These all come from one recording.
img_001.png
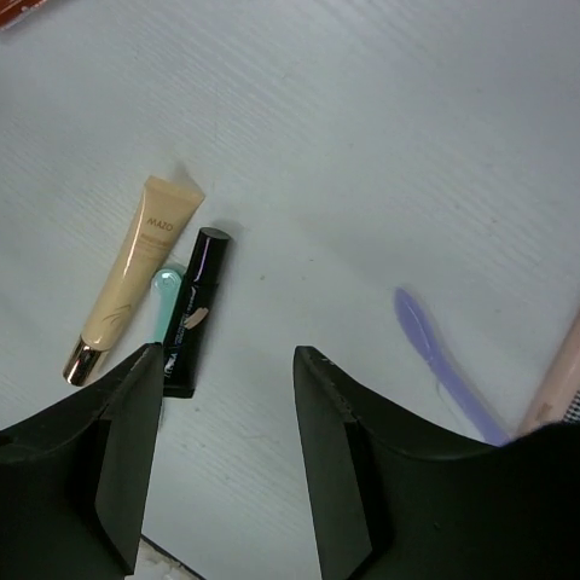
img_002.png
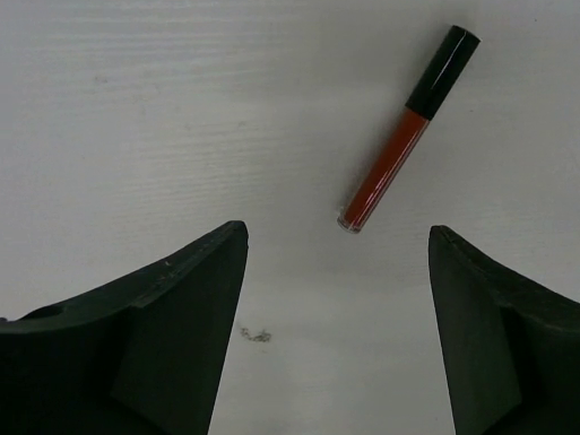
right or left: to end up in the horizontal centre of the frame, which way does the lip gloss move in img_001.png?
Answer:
Right
